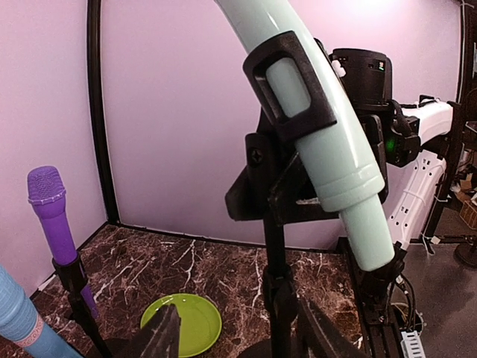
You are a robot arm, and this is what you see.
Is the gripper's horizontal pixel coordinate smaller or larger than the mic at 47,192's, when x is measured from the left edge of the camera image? Larger
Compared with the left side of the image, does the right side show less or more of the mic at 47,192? Less
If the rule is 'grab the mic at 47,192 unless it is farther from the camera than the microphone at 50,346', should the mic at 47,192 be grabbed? No
